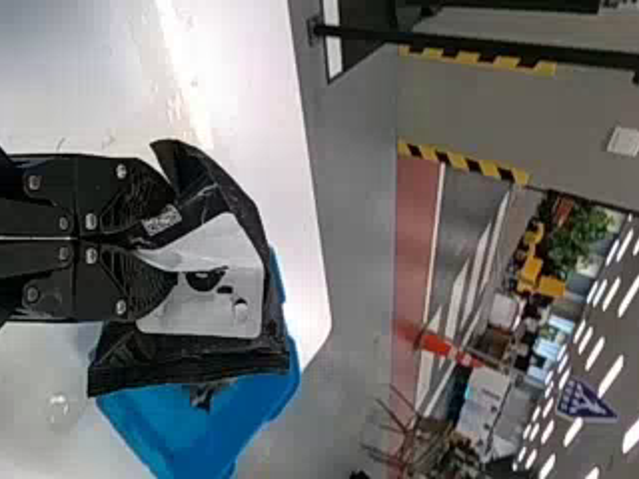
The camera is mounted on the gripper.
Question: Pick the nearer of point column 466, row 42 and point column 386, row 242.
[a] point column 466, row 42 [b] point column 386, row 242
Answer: [a] point column 466, row 42

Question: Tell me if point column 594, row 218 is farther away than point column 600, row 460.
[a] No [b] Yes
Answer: [b] Yes

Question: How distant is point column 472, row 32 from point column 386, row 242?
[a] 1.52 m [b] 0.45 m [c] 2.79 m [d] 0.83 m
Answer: [a] 1.52 m

